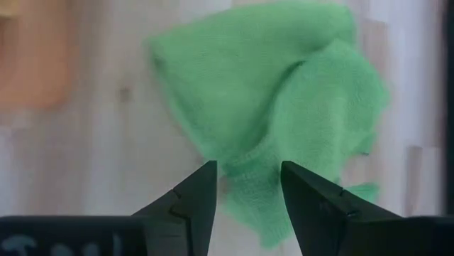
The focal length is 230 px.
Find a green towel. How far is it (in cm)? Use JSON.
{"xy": [274, 91], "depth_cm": 16.1}
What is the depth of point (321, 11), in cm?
16.5
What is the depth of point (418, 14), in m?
0.23
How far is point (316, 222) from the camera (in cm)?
7.3
